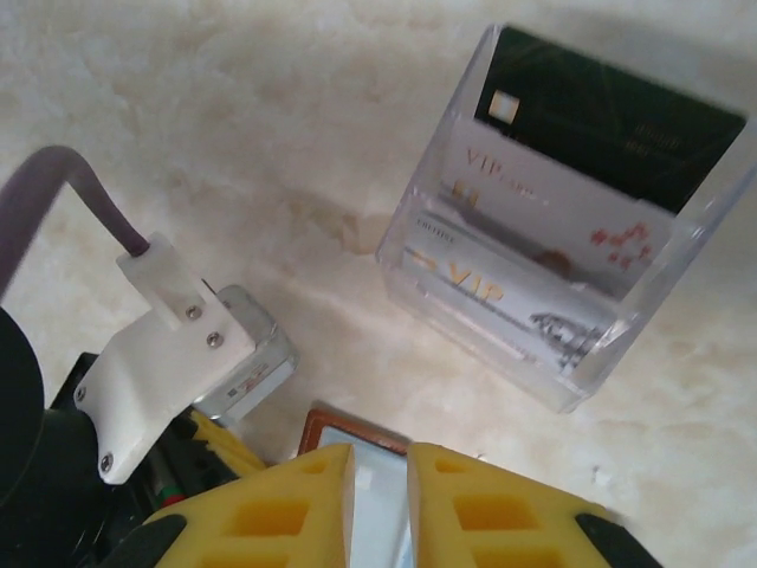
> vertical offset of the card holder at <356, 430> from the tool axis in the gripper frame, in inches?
Down 4.0 inches.
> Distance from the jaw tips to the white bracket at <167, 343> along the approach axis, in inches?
About 2.9 inches.
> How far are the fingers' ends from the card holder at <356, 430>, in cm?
About 15.8 centimetres.
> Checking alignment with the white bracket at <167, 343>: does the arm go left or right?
Left.
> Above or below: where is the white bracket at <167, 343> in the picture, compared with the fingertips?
Above.
